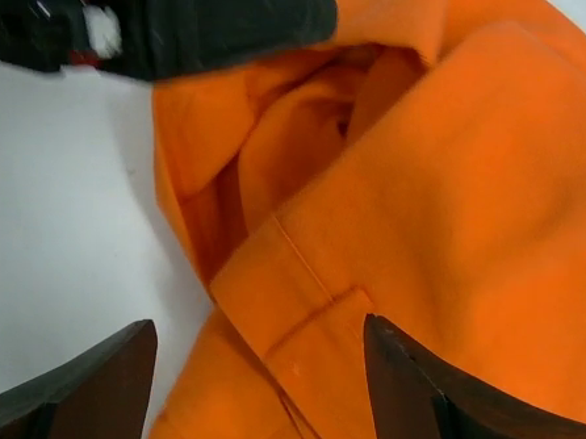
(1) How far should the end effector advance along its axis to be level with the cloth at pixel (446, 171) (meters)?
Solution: 0.092
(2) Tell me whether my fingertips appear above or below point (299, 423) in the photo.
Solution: above
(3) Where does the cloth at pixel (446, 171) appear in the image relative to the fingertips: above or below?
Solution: above
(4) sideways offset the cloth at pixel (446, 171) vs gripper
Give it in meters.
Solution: right by 0.078
